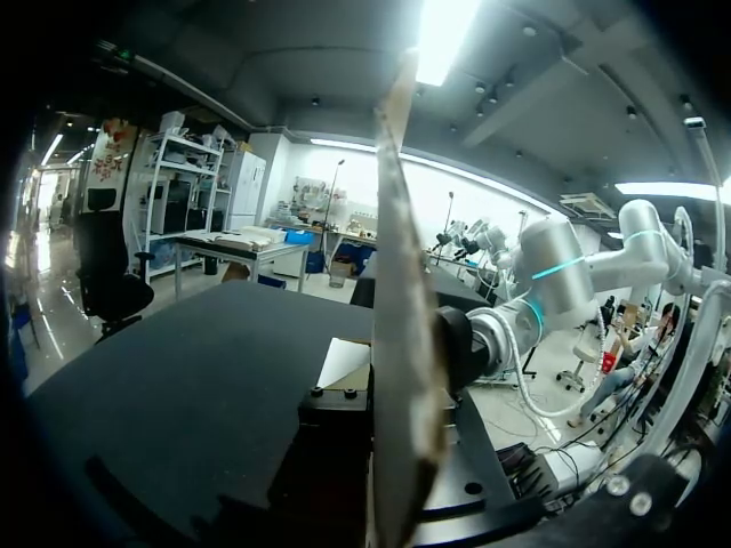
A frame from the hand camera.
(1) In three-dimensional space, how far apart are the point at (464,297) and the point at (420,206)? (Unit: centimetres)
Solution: Roughly 360.3 centimetres in a straight line.
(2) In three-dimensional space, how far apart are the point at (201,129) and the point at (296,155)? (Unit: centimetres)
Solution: Roughly 215.2 centimetres in a straight line.
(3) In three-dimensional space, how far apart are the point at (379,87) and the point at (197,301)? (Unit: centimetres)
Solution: Roughly 388.2 centimetres in a straight line.
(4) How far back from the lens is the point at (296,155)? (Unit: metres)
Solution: Estimated at 4.282 metres.
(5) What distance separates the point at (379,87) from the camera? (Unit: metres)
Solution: Its depth is about 2.814 metres.
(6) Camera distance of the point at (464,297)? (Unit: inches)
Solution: It's about 47.6 inches away.
